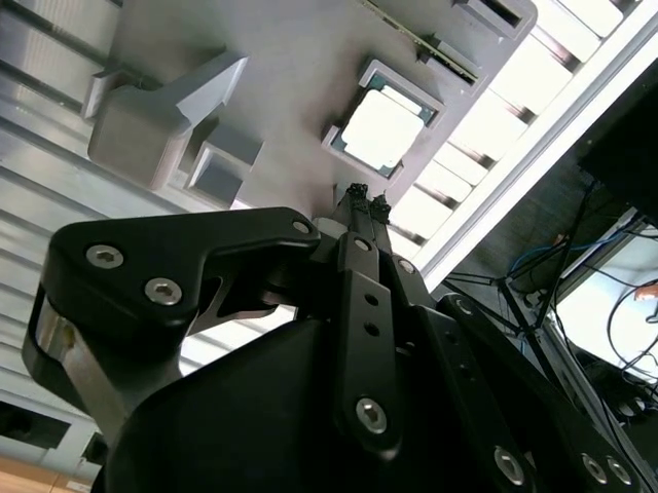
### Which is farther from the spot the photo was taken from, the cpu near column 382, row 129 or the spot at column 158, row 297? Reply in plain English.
Measured from the camera, the farther of the cpu near column 382, row 129 and the spot at column 158, row 297 is the cpu near column 382, row 129.

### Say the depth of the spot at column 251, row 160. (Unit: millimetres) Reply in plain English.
Seen from the camera, the spot at column 251, row 160 lies at a depth of 260 millimetres.

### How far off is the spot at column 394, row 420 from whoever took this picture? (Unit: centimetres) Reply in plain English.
The camera sees the spot at column 394, row 420 at a depth of 6.5 centimetres.

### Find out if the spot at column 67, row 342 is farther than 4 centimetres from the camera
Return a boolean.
True

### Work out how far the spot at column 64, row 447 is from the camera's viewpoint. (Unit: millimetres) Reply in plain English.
The depth of the spot at column 64, row 447 is 827 millimetres.

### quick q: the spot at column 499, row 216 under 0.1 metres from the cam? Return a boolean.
False

